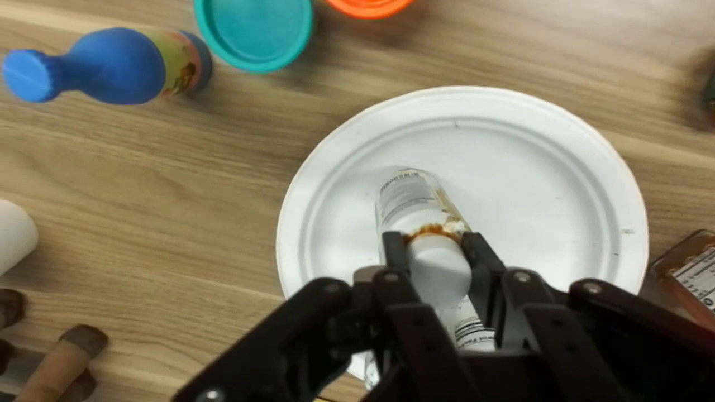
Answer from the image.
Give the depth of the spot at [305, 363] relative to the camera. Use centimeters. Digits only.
10.2
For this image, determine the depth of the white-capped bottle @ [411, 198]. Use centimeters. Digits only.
19.2
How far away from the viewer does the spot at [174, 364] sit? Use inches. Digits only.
13.1
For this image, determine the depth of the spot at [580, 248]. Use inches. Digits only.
9.9
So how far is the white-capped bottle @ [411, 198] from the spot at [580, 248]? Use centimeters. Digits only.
12.8
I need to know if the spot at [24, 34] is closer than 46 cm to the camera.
yes
